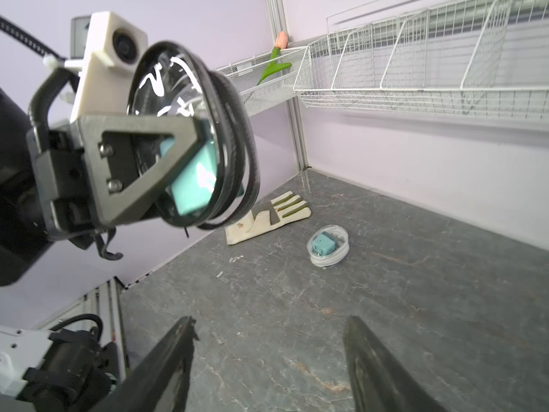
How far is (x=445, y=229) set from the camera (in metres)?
0.53

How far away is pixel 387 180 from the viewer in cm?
66.2

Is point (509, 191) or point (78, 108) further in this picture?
point (509, 191)

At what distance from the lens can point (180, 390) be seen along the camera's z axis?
8.6 centimetres

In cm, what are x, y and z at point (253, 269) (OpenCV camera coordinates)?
(-5.2, 14.2, 56.4)

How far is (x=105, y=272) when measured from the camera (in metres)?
0.64

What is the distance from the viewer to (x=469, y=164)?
0.49 metres

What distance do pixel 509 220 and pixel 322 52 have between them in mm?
548

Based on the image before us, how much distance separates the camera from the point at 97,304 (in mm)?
592

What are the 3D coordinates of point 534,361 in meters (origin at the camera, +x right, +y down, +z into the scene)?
(0.352, 0.198, 0.330)

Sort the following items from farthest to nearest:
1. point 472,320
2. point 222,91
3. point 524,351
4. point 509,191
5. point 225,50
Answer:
point 225,50, point 509,191, point 472,320, point 524,351, point 222,91

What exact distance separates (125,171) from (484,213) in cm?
65.1

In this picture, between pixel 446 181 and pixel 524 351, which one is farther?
pixel 446 181

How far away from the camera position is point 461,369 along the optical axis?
0.34 m

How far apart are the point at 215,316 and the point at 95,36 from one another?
0.47 m

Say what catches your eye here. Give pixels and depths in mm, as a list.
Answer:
- teal charger block (194, 182): 128 mm
- black-rimmed case (242, 149): 124 mm

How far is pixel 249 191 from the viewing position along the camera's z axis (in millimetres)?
136

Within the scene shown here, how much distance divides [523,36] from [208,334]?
699 millimetres
